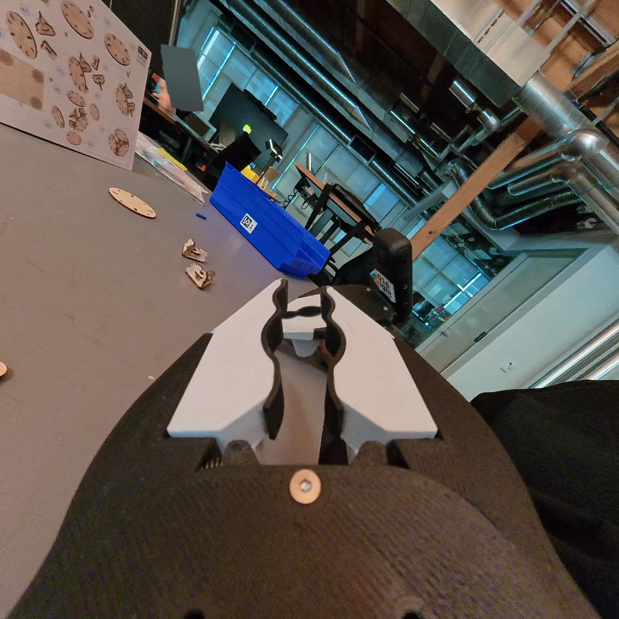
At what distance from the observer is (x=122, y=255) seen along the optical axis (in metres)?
0.235

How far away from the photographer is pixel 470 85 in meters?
2.382

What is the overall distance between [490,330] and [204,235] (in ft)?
10.808

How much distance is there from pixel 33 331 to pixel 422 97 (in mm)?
5038

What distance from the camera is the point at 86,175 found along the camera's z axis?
30.6 cm

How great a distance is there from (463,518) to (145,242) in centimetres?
33.0

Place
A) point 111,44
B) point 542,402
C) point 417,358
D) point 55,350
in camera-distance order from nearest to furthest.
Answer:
point 417,358 < point 55,350 < point 542,402 < point 111,44

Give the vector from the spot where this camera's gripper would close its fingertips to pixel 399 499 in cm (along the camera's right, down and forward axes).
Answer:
(1.7, 5.0, -10.4)

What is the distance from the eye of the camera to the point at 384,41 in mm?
3418

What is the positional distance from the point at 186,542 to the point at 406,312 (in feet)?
1.009

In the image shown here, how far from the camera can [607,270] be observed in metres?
2.433

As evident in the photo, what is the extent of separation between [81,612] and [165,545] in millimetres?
11

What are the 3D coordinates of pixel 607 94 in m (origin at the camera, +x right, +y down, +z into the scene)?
(2.589, -1.869, 2.256)

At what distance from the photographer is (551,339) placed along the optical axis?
259.8cm

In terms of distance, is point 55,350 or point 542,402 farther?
point 542,402

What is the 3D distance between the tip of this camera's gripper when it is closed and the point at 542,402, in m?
0.291

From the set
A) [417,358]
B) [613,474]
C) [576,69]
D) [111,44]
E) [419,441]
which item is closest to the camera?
[419,441]

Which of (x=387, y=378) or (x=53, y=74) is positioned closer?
(x=387, y=378)

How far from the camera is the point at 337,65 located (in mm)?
4135

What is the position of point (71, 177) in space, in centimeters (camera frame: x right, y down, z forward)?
(-25.4, -14.1, 27.7)

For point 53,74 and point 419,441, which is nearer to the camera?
point 419,441

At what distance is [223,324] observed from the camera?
0.100 m

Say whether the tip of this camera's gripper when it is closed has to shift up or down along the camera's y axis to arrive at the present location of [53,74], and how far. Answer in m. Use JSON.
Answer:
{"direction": "up", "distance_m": 0.244}

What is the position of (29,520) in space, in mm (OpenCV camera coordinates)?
(-94, 71, 87)

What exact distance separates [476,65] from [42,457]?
322.1 cm

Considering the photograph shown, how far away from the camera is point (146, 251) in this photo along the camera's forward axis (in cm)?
26.8

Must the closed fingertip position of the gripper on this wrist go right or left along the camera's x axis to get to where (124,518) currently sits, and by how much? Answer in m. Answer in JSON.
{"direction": "left", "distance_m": 0.034}
